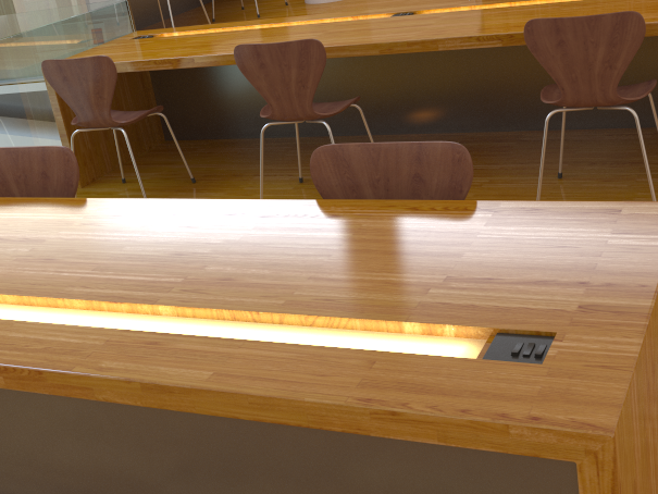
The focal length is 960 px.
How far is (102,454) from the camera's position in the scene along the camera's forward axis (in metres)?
1.63

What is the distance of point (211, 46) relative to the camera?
424 centimetres

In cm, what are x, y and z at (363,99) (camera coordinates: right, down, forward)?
(17, -71, 464)

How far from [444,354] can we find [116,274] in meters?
0.76

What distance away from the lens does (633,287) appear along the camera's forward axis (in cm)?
151

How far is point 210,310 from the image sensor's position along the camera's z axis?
5.58ft

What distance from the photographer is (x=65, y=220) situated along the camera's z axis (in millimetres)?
2294

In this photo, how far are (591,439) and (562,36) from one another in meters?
2.19

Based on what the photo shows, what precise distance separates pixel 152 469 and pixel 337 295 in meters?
0.42

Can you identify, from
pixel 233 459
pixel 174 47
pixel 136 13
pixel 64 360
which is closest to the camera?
pixel 233 459

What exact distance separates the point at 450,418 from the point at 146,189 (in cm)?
340

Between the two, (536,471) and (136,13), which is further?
(136,13)

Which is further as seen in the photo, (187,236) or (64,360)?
(187,236)

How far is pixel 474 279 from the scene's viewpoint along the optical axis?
1.63m

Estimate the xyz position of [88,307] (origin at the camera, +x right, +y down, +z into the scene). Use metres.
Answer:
(-0.46, 0.11, 1.83)

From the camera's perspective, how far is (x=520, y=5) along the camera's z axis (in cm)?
392

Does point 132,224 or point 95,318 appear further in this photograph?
point 132,224

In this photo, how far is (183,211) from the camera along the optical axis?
2211 mm

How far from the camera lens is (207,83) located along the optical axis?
4.99 metres

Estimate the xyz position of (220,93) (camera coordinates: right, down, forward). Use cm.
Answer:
(-56, -80, 498)

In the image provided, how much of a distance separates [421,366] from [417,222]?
561mm

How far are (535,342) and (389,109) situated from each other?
129 inches

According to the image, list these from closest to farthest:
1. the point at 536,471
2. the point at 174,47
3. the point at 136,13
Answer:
the point at 536,471, the point at 174,47, the point at 136,13
